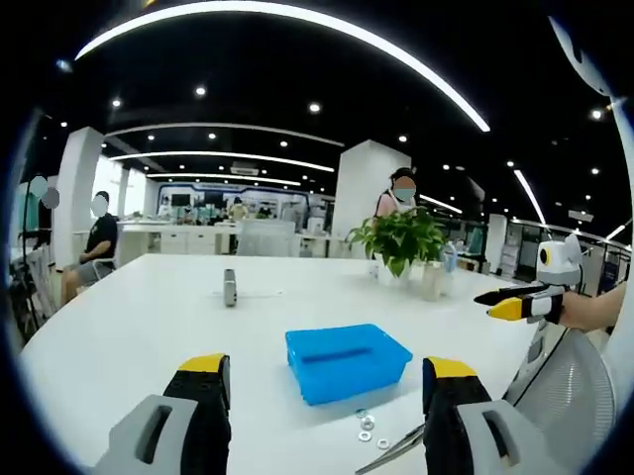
Q: depth check: pixel (x=362, y=332) vs pixel (x=220, y=126), which is farther
1: pixel (x=220, y=126)
2: pixel (x=362, y=332)
A: 1
Q: Is pixel (x=212, y=125) at less than 140 cm from the camera?
1: Yes
2: No
A: 2
Q: Is pixel (x=395, y=399) or is pixel (x=276, y=189) the farther one from the camera?
1: pixel (x=276, y=189)
2: pixel (x=395, y=399)
A: 1
Q: Report the depth value at pixel (x=444, y=415).
1: 5.4 cm
2: 3.0 cm
3: 9.8 cm
A: 1
Q: Any idea how far pixel (x=444, y=415) is from pixel (x=212, y=125)?
1: 420.8 cm
2: 248.2 cm
A: 1
